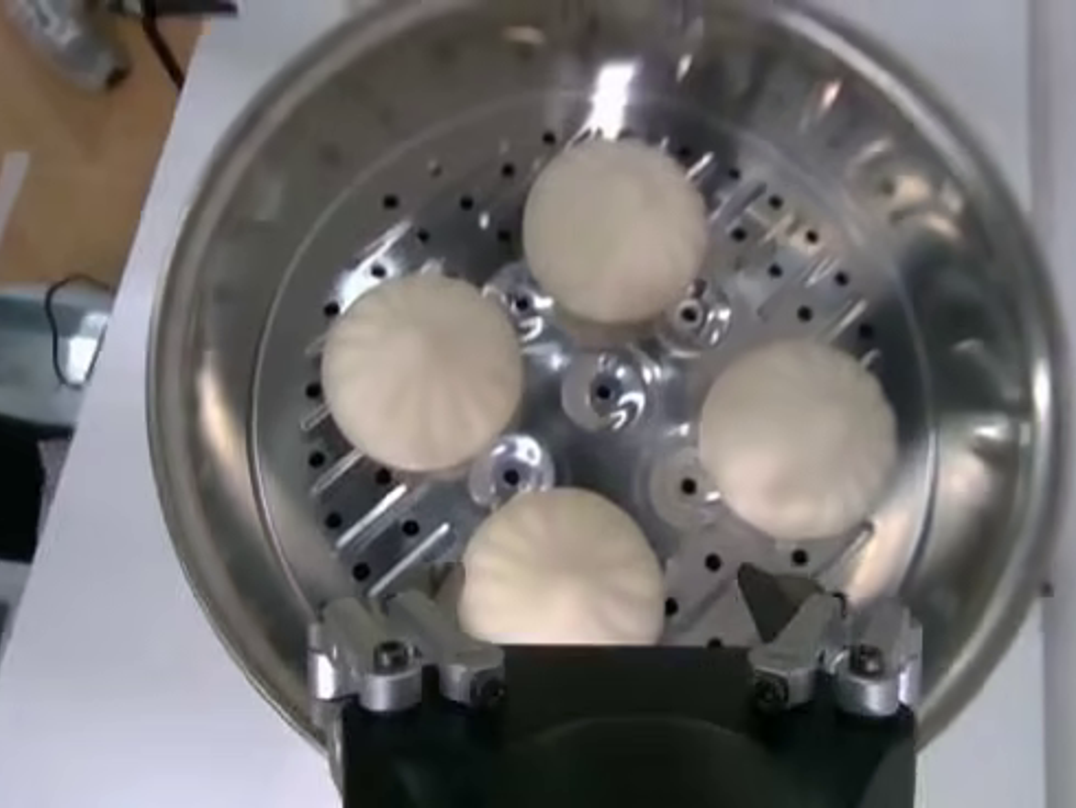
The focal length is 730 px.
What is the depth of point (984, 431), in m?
0.267
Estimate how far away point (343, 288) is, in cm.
31.4
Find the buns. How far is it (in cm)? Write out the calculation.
Pixel: (420, 369)
Opposite edges: (352, 444), (495, 301)
Apparent size = √((495 - 352)² + (444 - 301)²) = 202 px
Real size ≈ 7.6 cm
Distance from the camera = focal length · real size / apparent size = 730 · 7.6 / 202 = 27.5 cm
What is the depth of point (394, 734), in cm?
13.5
